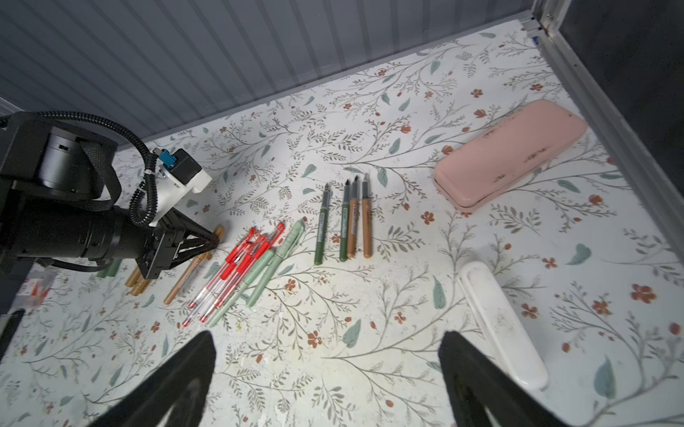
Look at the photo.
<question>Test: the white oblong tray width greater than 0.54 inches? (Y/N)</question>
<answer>Y.</answer>
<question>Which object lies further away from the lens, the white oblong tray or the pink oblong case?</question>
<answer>pink oblong case</answer>
